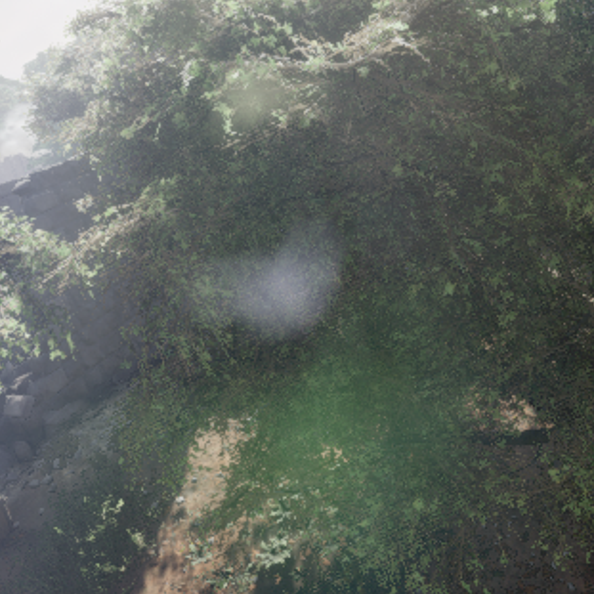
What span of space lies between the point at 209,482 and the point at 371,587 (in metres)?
2.90

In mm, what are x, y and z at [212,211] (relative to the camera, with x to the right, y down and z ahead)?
(-516, -544, 3649)

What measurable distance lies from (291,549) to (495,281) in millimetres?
5865

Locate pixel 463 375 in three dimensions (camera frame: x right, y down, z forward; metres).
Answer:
(1.06, 0.45, 4.19)

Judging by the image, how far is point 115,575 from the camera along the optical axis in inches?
341

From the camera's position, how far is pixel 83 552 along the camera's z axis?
28.1ft

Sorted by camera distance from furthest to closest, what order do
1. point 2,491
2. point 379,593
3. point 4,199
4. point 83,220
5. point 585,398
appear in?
point 4,199 → point 83,220 → point 2,491 → point 379,593 → point 585,398

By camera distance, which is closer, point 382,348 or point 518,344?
point 518,344

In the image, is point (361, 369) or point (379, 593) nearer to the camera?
point (361, 369)

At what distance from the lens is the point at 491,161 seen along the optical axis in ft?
11.4

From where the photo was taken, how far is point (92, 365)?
1289 centimetres

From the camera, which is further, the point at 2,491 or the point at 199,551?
the point at 2,491

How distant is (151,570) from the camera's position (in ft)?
28.7

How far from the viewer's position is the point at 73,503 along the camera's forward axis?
31.3 feet

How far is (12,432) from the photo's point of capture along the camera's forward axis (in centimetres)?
1214

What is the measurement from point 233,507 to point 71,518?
5.73m

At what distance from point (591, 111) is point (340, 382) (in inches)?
125

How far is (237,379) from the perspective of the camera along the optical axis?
214 inches

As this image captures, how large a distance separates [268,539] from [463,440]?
15.3 ft

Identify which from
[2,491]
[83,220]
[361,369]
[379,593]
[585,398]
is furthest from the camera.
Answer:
[83,220]

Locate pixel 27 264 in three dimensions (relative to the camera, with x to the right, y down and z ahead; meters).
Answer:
(-2.07, -0.28, 4.61)

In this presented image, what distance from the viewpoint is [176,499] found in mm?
9411

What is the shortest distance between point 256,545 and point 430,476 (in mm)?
4663
